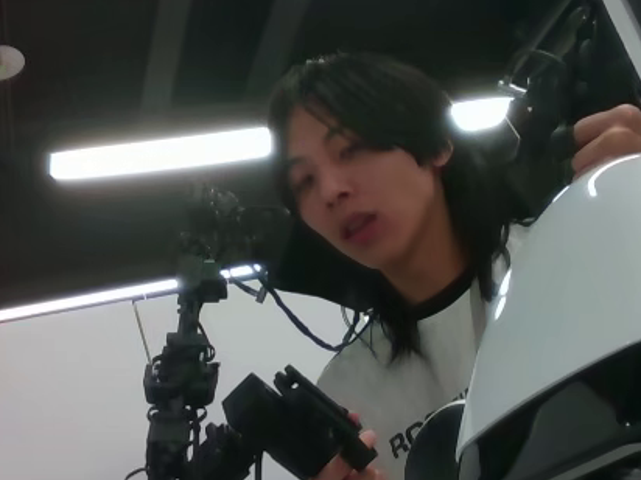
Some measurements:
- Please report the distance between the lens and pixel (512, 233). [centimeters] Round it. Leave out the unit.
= 95
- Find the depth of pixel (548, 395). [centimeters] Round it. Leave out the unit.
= 29
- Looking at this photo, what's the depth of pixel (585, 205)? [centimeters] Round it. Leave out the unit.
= 32
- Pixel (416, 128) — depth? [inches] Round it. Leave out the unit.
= 36
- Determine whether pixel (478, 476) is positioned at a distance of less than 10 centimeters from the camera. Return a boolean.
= false
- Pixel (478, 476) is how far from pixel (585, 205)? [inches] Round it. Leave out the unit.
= 4
